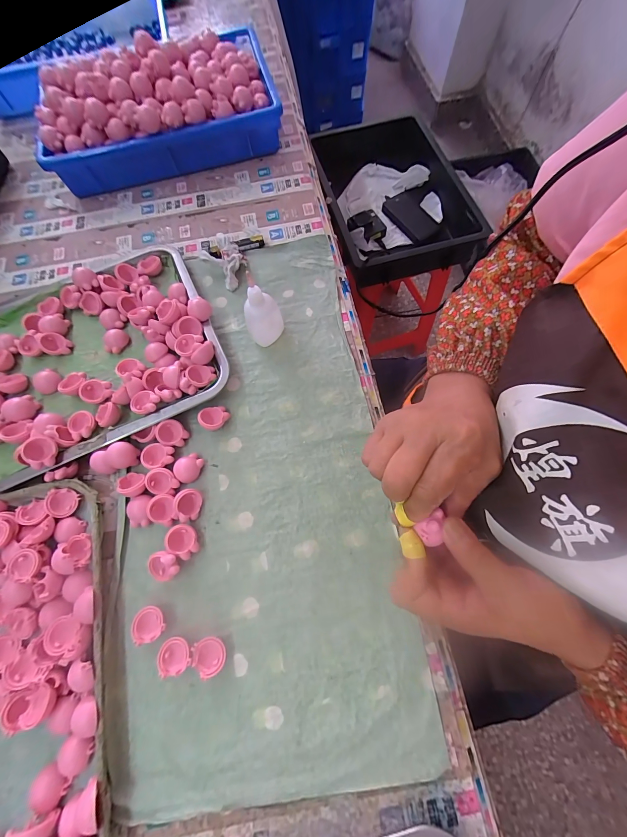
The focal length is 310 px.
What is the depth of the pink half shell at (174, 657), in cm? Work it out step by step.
Edges: (174, 636), (174, 677)
Physical size ≈ 3.7 cm
Apparent size = 677 - 636 = 41 px
Depth = focal length · physical size / apparent size = 310 · 3.7 / 41 = 28.0 cm
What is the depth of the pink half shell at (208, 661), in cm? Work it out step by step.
Edges: (208, 636), (208, 679)
Physical size ≈ 3.9 cm
Apparent size = 679 - 636 = 43 px
Depth = focal length · physical size / apparent size = 310 · 3.9 / 43 = 28.1 cm
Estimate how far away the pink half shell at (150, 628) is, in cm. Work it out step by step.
Edges: (148, 606), (148, 643)
Physical size ≈ 3.6 cm
Apparent size = 643 - 606 = 37 px
Depth = focal length · physical size / apparent size = 310 · 3.6 / 37 = 30.2 cm
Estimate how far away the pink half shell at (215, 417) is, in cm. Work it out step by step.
Edges: (197, 417), (230, 417)
Physical size ≈ 3.9 cm
Apparent size = 230 - 197 = 33 px
Depth = focal length · physical size / apparent size = 310 · 3.9 / 33 = 36.6 cm
